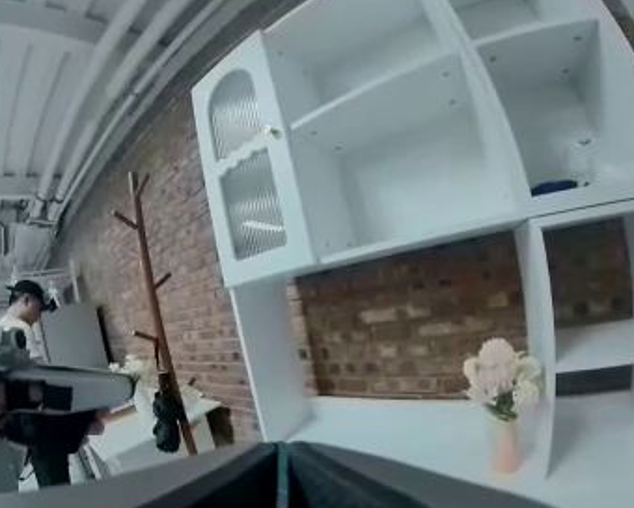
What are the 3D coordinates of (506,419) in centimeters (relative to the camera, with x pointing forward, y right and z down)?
(45.3, 38.8, 30.9)

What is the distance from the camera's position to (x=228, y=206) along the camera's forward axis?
741 millimetres

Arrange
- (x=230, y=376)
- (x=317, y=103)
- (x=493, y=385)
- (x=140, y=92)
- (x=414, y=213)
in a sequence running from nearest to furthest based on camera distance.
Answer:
(x=493, y=385) < (x=414, y=213) < (x=317, y=103) < (x=230, y=376) < (x=140, y=92)

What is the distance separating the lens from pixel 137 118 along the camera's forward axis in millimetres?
1634

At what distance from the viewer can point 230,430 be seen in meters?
1.243

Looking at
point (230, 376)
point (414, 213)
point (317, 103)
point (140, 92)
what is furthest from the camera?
point (140, 92)

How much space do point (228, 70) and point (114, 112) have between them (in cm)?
130.3

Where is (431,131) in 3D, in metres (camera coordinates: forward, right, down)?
(0.711, 0.298, -0.321)

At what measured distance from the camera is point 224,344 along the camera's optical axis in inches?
48.31

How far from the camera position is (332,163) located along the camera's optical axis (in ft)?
2.662

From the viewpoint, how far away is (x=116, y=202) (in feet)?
5.916

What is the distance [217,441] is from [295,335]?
93.2cm

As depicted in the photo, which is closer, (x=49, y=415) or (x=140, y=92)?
(x=49, y=415)

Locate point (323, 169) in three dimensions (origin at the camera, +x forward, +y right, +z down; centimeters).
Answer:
(74.8, 1.9, -22.4)

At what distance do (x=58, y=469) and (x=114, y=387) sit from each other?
0.104m

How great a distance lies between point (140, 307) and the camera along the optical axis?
1.652 meters

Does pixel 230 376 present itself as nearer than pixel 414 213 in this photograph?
No

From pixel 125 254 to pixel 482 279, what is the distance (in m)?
2.062

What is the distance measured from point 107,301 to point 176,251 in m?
1.247

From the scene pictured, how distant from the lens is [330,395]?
0.949m

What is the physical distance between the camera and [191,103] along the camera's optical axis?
4.346 feet

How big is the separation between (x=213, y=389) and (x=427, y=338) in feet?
3.615

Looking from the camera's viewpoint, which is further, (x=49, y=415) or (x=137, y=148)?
(x=137, y=148)
